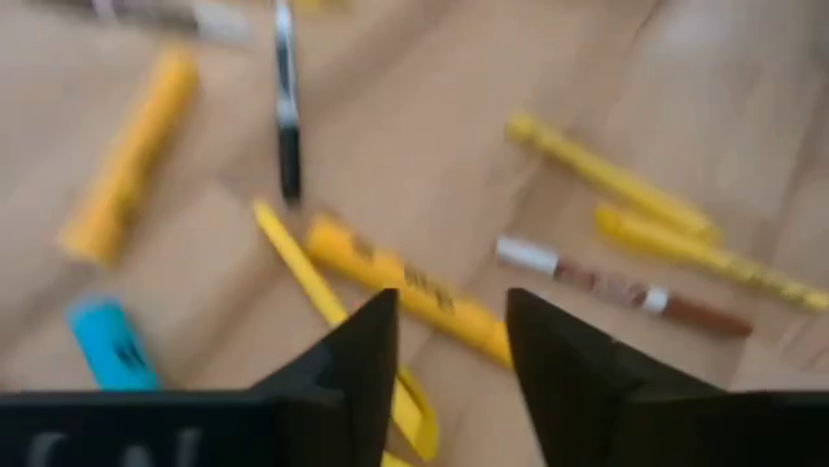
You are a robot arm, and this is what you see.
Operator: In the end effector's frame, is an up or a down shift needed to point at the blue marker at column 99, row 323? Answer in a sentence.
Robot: To aim directly at the blue marker at column 99, row 323, the end effector must shift, in its own frame, down.
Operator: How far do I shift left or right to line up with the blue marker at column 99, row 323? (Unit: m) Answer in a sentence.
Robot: The horizontal offset in the image from the tool tip to the blue marker at column 99, row 323 is 0.135m to the left.
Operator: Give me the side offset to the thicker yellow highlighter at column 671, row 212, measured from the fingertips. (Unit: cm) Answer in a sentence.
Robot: The lateral move that lines the hand up with the thicker yellow highlighter at column 671, row 212 is 13.0cm to the right.
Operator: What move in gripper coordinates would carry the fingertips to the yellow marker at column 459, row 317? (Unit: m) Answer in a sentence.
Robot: The fingertips will meet the yellow marker at column 459, row 317 after a gripper-frame move of 0.008m to the right, 0.042m down and 0.069m forward.
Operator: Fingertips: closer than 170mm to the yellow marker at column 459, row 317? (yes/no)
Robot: yes
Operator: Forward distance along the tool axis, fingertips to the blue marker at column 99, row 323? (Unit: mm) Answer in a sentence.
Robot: Along the tool axis, the blue marker at column 99, row 323 sits beyond the tool tip by 44mm.
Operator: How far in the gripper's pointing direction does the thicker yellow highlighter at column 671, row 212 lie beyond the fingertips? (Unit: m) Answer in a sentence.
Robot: For the fingertips to be even with the thicker yellow highlighter at column 671, row 212, the arm must advance 0.126m.
